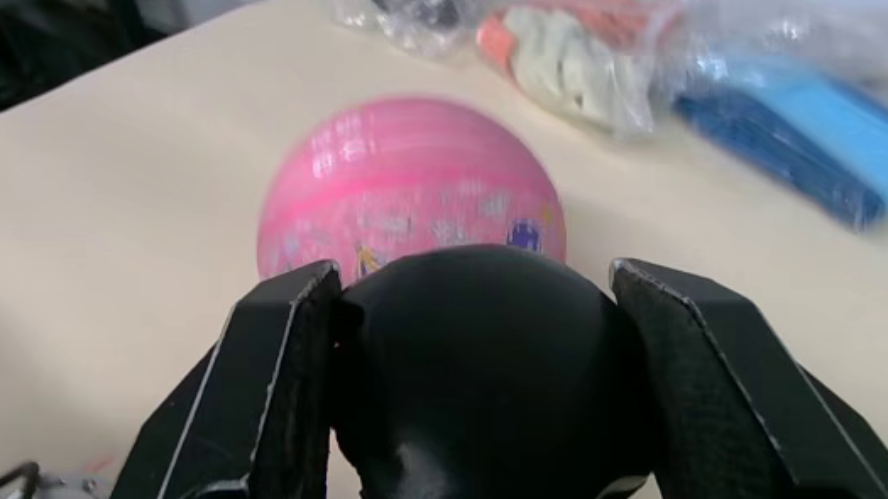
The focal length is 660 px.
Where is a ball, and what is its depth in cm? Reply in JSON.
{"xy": [405, 176], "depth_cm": 33.0}
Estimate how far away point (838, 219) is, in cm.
49.9
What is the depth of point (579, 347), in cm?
8.1
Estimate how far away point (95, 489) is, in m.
0.30
